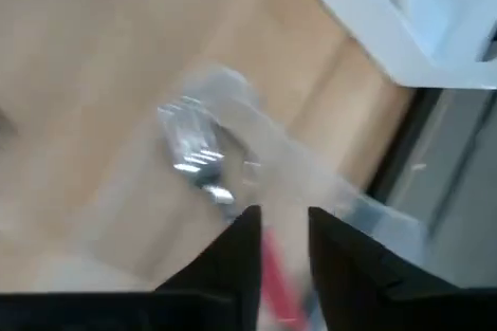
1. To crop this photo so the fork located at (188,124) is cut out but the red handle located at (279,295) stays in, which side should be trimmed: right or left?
left
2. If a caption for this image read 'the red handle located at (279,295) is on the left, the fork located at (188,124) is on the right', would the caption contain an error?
yes
